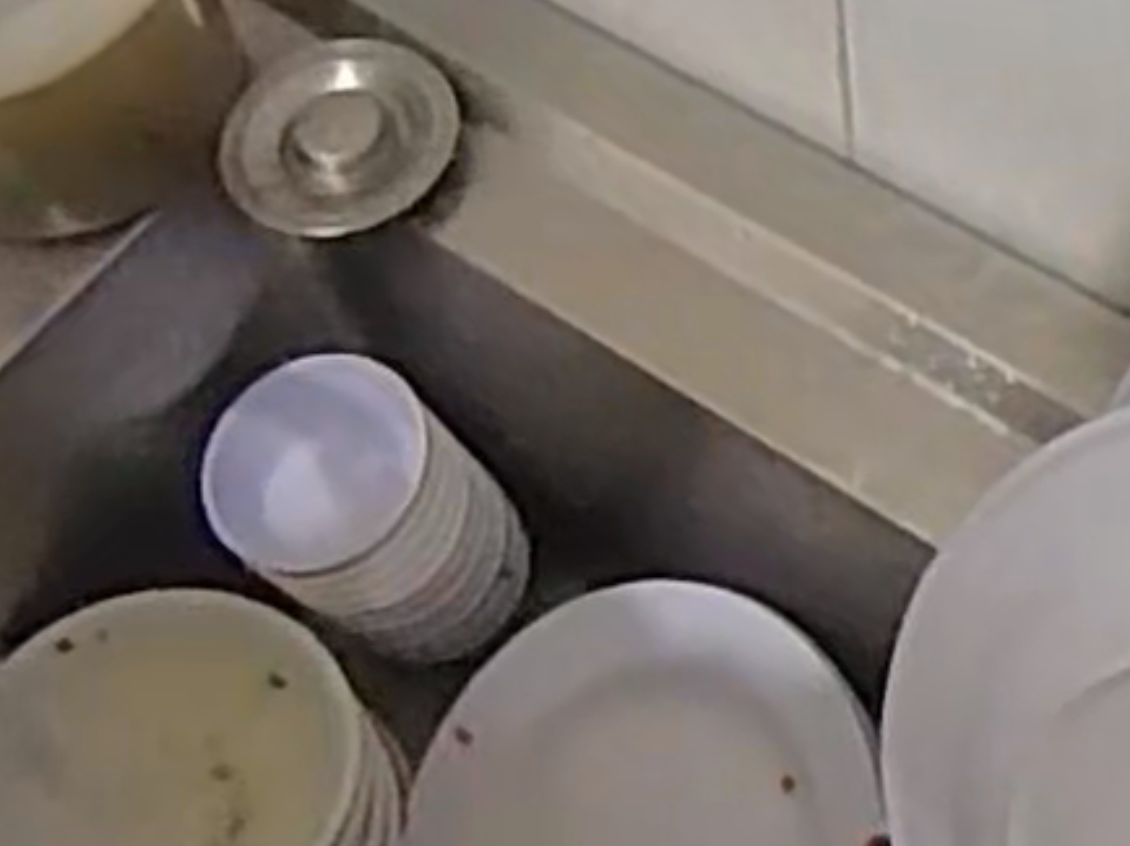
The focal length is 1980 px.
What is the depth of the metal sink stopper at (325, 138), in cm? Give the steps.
Edge pixels: (219, 138), (462, 138)
Real size ≈ 8.9 cm
Size in the image = 462 - 219 = 243 px
Distance from the camera = focal length * real size / size in the image = 1980 * 8.9 / 243 = 72.5 cm
